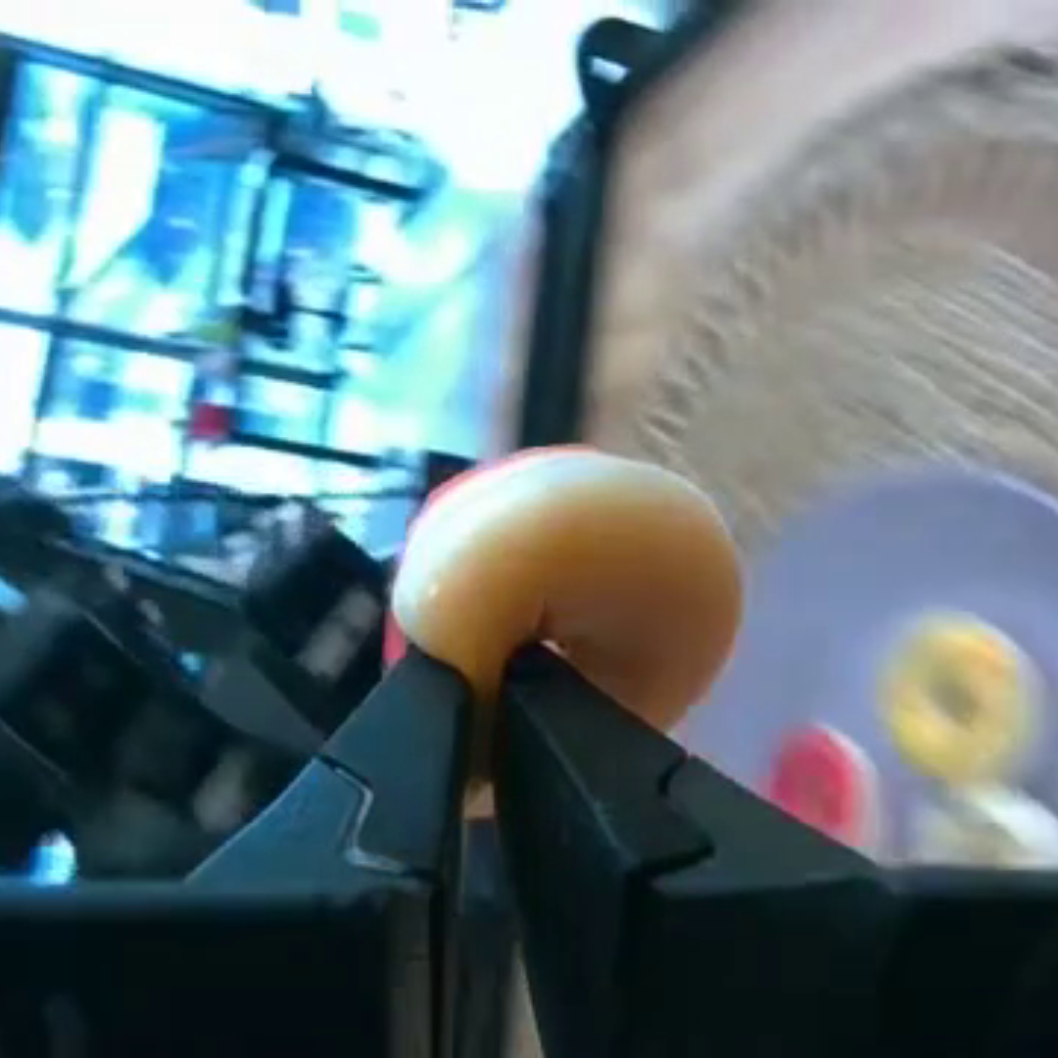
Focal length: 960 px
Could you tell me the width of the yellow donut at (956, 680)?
Close to 4.5 centimeters.
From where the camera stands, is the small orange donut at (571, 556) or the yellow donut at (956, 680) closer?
Going with the small orange donut.
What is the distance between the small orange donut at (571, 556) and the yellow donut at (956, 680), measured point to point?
Roughly 22.9 centimeters in a straight line.
